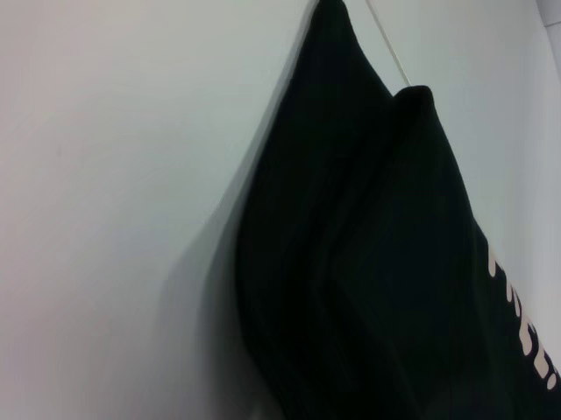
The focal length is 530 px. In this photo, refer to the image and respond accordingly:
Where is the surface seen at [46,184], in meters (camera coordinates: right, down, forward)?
(-0.055, -0.007, 0.131)

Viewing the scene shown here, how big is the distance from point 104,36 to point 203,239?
0.219ft

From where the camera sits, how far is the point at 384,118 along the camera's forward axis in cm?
27.9

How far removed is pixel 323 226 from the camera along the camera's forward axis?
0.219 meters

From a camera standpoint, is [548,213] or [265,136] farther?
[548,213]

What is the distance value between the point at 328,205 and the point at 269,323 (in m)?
0.064

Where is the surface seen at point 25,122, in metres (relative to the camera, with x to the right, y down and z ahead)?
(-0.059, -0.022, 0.129)

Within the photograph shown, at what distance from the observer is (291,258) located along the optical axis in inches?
7.93

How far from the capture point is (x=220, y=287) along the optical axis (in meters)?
0.175

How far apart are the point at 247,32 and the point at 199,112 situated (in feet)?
0.159

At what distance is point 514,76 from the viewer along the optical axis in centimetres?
61.0

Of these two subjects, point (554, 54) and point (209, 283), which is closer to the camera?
point (209, 283)

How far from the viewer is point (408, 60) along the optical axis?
1.120 feet

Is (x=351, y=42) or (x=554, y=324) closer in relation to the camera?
(x=351, y=42)

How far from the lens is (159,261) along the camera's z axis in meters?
0.156

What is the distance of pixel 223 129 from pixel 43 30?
0.223 feet

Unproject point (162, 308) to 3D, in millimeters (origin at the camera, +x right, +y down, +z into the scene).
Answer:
(-32, 28, 155)

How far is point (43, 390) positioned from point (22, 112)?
6.5cm

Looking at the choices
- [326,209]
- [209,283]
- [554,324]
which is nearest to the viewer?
[209,283]

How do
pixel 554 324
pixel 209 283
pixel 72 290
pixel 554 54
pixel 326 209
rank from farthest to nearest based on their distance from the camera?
pixel 554 54
pixel 554 324
pixel 326 209
pixel 209 283
pixel 72 290

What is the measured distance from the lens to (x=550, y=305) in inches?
23.82

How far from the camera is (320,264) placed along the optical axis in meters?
0.205

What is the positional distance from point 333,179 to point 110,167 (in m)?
0.114
